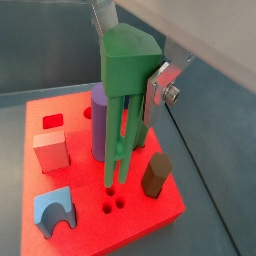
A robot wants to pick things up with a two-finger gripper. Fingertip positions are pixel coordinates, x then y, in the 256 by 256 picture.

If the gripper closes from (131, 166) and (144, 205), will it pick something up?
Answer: No

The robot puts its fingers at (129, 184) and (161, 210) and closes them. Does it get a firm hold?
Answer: No

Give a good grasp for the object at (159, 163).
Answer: [[140, 164], [169, 191]]

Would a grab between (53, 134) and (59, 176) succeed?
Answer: Yes

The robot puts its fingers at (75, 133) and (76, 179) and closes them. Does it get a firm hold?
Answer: No

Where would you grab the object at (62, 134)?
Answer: [[30, 165], [75, 145]]

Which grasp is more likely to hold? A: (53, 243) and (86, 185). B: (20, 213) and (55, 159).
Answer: A

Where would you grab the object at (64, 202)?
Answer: [[25, 233], [86, 201]]

